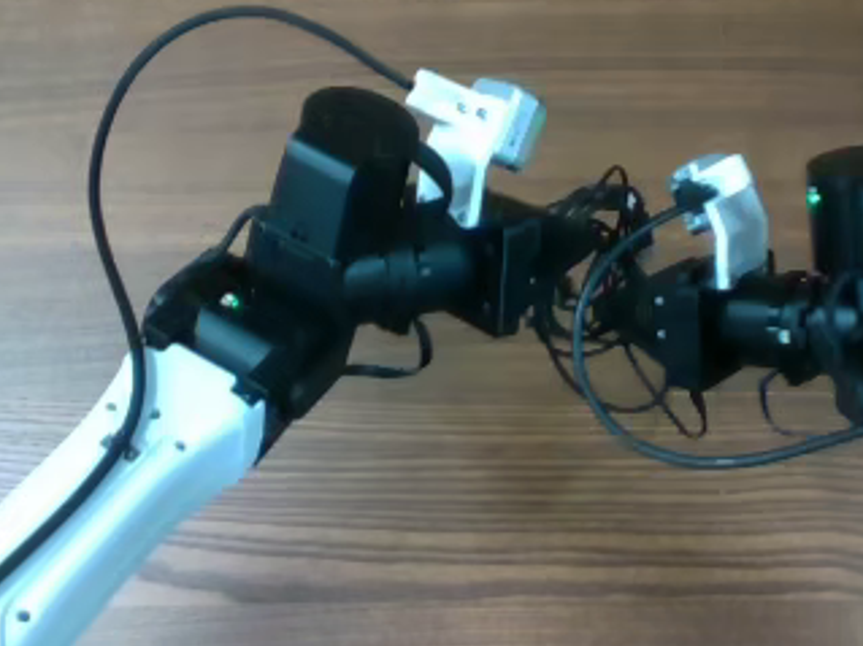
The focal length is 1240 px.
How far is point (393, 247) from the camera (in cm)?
63.0
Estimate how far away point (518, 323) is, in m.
0.65
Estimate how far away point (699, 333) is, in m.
0.70
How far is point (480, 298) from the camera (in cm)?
66.2
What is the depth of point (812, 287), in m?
0.69
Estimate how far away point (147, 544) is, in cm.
50.5
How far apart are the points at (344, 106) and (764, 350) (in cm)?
28.4
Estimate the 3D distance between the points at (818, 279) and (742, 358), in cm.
6.2
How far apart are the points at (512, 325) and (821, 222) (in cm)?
17.3
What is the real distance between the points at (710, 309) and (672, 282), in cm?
3.7
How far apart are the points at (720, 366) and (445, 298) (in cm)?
17.9
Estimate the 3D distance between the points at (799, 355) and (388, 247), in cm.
24.5
